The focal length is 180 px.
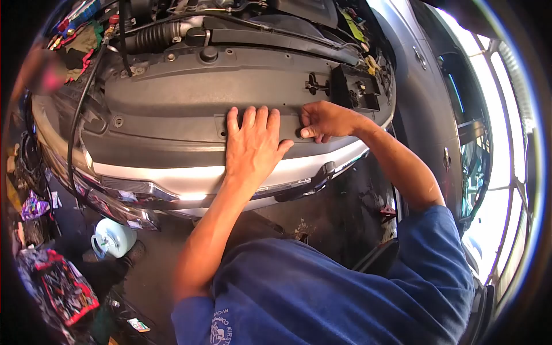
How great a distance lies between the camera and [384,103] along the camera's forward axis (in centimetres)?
57.5

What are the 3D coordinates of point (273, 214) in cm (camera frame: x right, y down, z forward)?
(2.3, 34.4, 141.6)

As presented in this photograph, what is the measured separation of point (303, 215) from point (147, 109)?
147.4 cm

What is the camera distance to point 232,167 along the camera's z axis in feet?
0.940

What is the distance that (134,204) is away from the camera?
0.698 m

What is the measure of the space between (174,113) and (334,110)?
27.8cm

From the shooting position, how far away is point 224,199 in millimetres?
273

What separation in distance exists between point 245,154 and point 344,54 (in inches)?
19.96

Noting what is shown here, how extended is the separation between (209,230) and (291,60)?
40.5 centimetres

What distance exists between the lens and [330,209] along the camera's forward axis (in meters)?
1.650

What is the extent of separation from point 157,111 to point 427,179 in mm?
467

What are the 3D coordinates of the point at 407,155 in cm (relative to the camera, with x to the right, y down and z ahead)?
(24.3, -3.0, 24.2)

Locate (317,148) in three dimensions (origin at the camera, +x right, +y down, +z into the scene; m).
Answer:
(0.123, -0.061, 0.446)

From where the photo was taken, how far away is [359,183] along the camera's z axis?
184.8 centimetres

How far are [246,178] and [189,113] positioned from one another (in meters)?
0.141

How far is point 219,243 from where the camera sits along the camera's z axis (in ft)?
0.877

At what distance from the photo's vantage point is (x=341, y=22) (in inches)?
17.83

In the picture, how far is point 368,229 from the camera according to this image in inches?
74.66
